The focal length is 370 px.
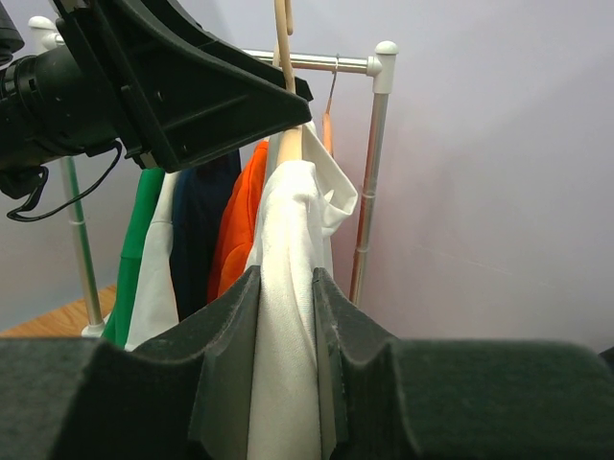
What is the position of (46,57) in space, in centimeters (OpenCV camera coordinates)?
(-14.1, -9.3, 20.2)

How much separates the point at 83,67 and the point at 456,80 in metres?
0.579

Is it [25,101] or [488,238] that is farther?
[488,238]

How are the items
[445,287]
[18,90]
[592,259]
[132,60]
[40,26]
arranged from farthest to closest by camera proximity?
[445,287]
[592,259]
[40,26]
[18,90]
[132,60]

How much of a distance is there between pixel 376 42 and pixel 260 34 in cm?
26.4

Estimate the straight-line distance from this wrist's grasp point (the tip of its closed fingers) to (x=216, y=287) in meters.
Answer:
0.267

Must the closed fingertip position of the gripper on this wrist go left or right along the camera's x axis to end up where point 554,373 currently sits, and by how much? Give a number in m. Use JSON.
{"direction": "right", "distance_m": 0.028}

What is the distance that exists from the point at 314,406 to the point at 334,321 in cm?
3.9

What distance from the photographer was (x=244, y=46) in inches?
31.93

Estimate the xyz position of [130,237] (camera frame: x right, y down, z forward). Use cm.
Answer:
(-18.1, 1.0, 38.9)

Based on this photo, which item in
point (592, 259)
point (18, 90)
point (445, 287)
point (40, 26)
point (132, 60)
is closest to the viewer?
point (132, 60)

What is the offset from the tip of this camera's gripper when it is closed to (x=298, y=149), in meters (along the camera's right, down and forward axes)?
(0.004, -0.059, 0.042)

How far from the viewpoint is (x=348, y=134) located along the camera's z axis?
0.733m

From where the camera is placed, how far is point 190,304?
1.262 feet

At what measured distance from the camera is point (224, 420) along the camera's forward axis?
7.8 centimetres

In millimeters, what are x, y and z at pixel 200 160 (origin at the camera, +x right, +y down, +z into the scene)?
(-57, -37, 207)

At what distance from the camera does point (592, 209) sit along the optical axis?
0.555 m

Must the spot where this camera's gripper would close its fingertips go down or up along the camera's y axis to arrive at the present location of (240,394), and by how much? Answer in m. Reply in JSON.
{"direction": "down", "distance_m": 0.024}

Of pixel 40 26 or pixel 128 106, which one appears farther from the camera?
pixel 40 26

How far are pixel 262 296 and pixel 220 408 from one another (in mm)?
56

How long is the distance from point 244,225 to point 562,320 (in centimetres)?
57.5

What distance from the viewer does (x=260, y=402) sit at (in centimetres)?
11.4

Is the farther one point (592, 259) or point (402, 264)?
point (402, 264)

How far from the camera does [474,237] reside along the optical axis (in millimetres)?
659

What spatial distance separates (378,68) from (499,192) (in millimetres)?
302

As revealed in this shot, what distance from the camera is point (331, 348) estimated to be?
7.3 cm

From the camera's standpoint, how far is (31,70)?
0.664 feet
